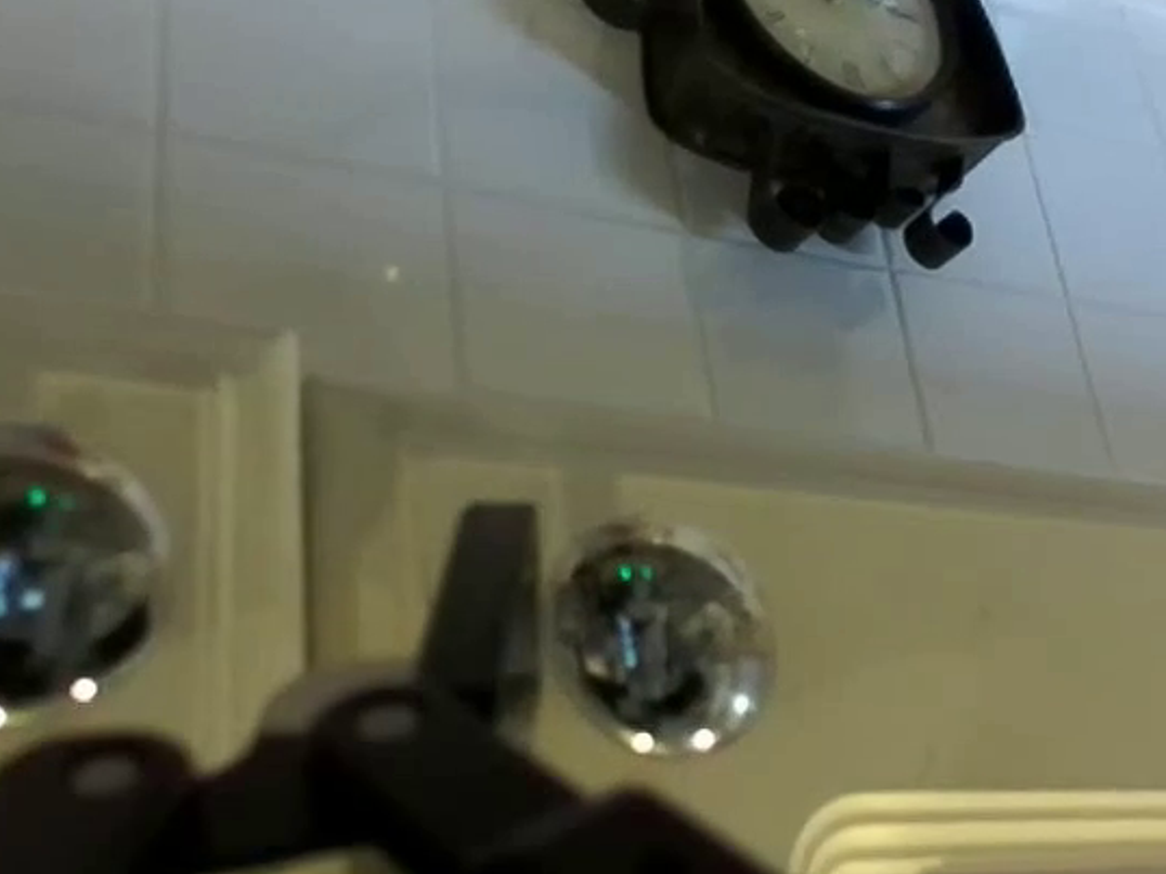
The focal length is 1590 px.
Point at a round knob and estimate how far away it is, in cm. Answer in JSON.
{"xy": [668, 638], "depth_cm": 20.2}
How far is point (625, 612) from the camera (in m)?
0.201
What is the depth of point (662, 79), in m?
0.675
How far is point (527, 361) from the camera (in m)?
0.599
